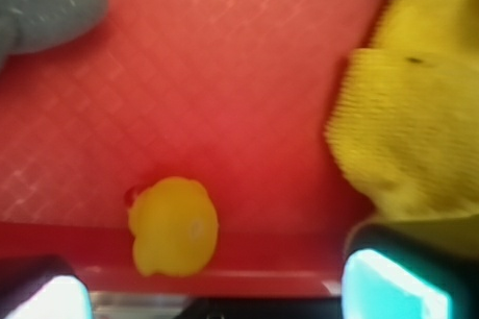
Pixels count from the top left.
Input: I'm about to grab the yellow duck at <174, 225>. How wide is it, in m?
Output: 0.029 metres
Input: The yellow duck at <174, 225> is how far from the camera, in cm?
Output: 10.8 centimetres
